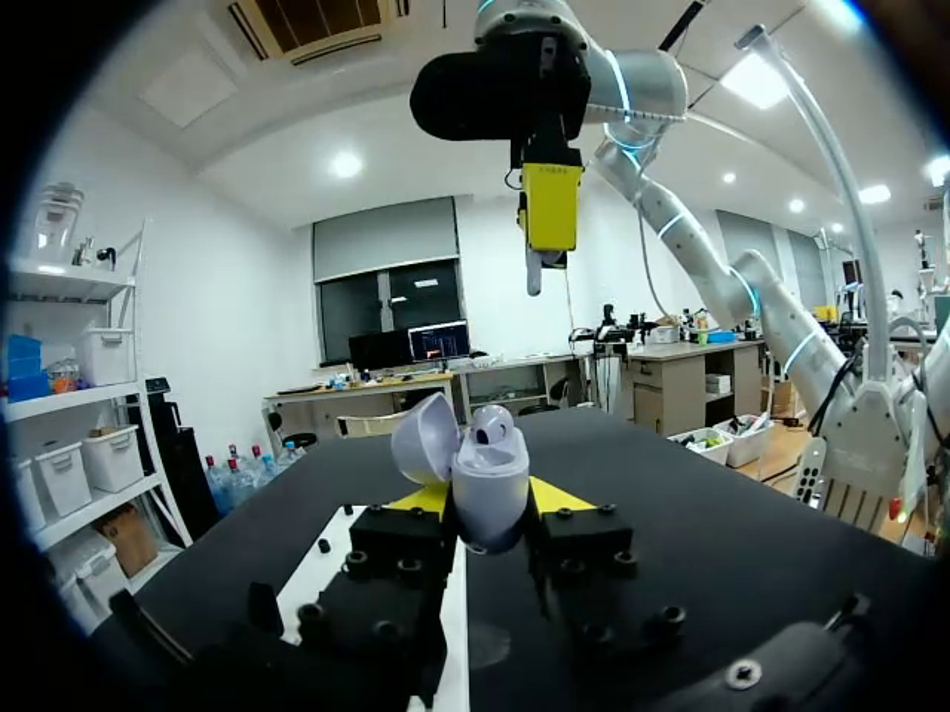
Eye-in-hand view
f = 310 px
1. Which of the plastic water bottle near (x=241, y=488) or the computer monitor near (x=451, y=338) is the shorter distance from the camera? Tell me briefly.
Pretty sure it's the plastic water bottle.
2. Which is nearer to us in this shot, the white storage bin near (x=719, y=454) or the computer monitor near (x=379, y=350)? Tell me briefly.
The white storage bin is closer to the camera.
